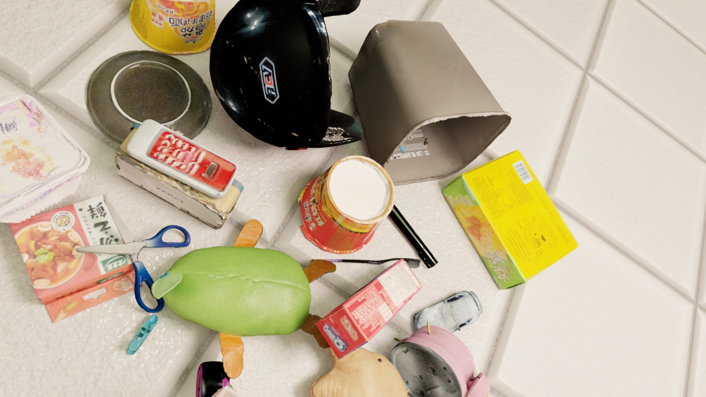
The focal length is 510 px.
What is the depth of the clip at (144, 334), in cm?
64.5
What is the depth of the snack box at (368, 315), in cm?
70.6
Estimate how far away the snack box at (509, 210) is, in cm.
90.4
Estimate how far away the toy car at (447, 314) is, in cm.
80.7
